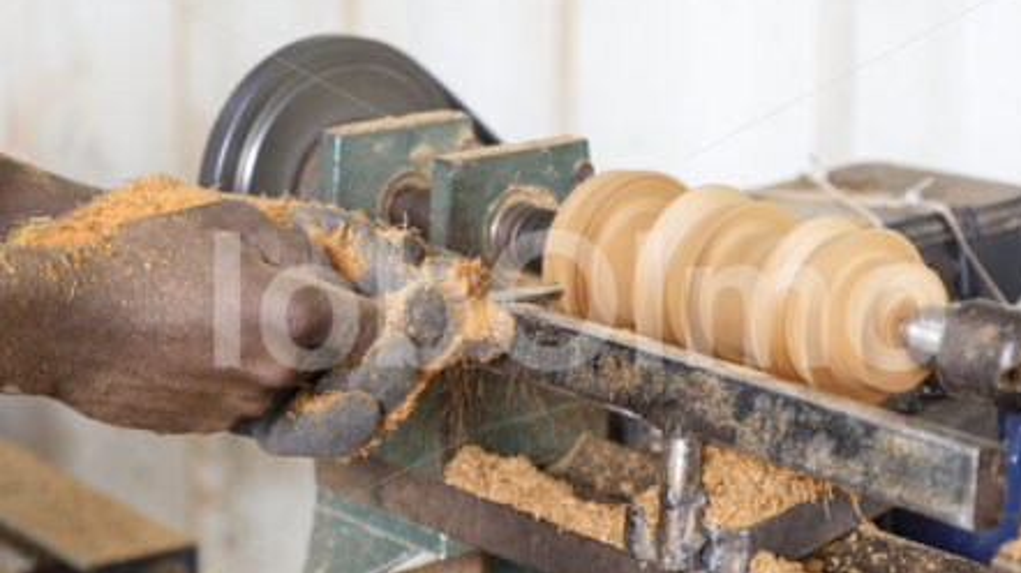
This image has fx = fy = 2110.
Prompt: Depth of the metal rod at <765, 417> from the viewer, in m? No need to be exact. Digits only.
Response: 0.96

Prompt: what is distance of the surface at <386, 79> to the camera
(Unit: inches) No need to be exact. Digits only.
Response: 52

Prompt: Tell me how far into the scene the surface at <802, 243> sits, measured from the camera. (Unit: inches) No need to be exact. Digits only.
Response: 40

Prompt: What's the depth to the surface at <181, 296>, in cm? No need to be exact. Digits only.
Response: 98

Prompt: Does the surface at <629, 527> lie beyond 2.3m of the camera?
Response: no

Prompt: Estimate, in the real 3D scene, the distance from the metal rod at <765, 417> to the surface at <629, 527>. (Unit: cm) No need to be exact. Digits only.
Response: 11

